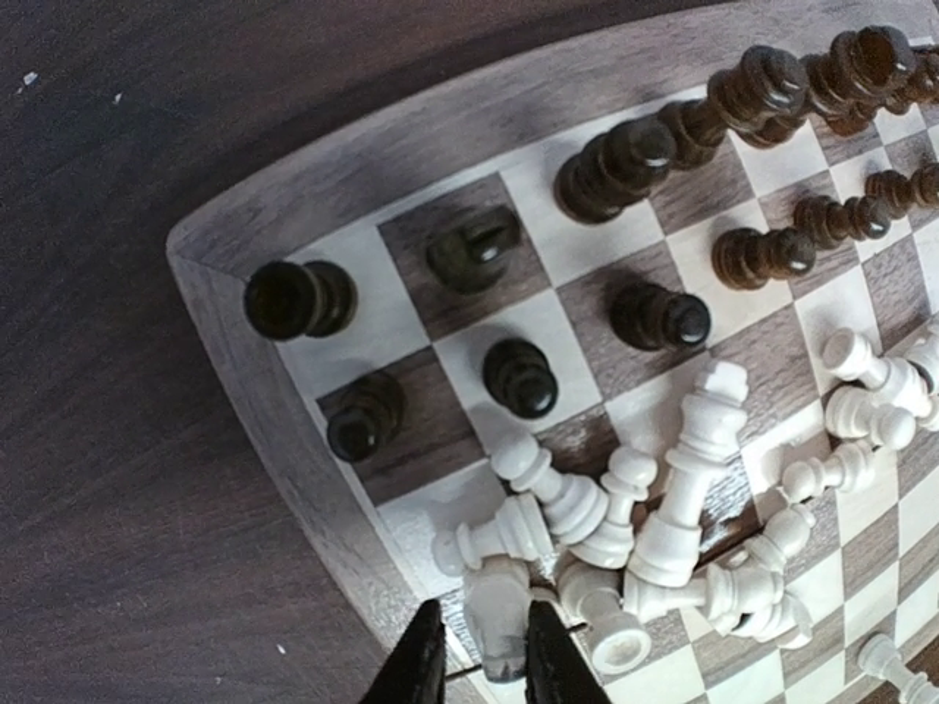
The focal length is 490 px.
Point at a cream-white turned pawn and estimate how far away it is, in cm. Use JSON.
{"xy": [575, 505], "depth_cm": 10.4}
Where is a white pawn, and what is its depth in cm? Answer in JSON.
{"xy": [608, 546], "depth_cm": 10.6}
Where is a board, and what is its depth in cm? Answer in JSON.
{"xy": [357, 201], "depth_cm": 10.6}
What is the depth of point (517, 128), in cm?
10.6
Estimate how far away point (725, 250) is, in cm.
10.7
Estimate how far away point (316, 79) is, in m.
0.122
